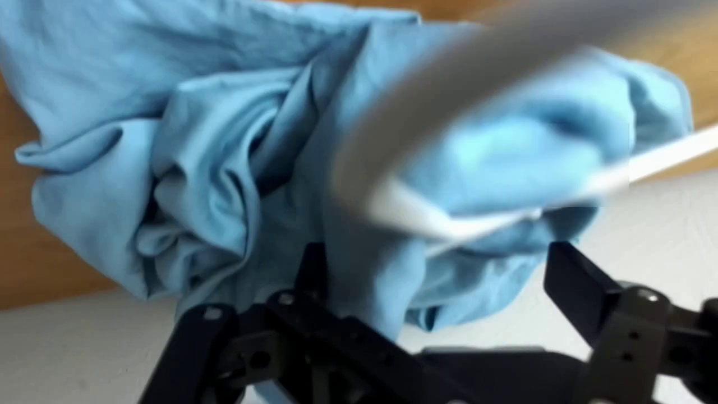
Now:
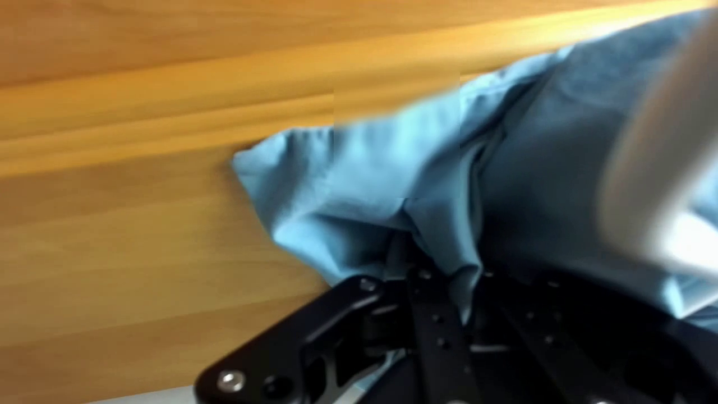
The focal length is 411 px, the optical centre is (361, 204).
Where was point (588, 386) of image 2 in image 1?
on the gripper
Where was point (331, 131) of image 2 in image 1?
out of view
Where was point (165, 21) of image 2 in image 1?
out of view
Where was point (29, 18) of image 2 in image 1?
out of view
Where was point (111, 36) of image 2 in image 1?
out of view
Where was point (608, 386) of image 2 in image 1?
on the gripper
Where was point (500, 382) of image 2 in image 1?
on the gripper
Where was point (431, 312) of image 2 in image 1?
on the gripper
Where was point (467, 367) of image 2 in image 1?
on the gripper
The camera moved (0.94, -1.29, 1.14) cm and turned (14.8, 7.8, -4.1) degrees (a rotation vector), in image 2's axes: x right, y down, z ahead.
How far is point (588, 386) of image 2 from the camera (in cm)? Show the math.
Match in image 1: it moves with the camera, so can't triangulate
Depth by eye ≈ 7.4 cm
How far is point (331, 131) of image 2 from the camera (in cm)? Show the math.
Match in image 1: out of view, so can't triangulate
Depth by eye ≈ 13.0 cm
